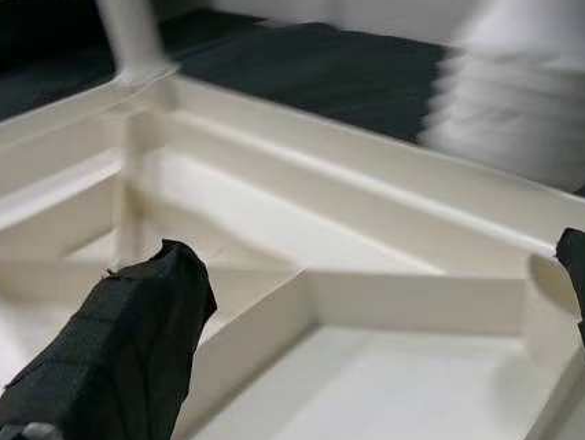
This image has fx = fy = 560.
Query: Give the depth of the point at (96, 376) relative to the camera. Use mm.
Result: 66 millimetres.
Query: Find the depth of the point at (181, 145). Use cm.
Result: 43.5 centimetres.
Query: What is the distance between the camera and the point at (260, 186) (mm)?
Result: 372 millimetres.
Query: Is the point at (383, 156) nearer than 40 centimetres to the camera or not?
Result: Yes.
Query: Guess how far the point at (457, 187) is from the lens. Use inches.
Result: 11.5 inches.
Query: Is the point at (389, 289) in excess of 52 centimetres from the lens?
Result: No.
